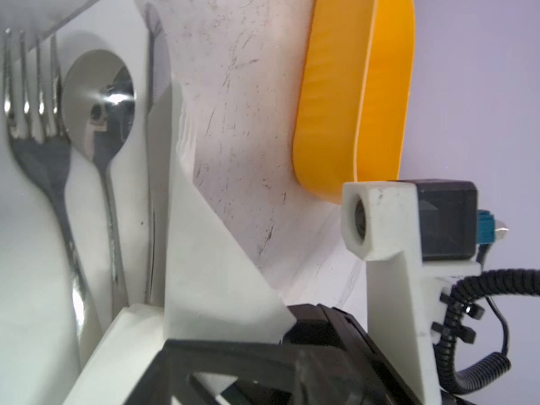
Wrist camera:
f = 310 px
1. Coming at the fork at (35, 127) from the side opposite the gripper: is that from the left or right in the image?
left
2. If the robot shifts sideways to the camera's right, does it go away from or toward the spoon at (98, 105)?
away from
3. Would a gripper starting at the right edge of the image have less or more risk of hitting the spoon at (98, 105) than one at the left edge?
less
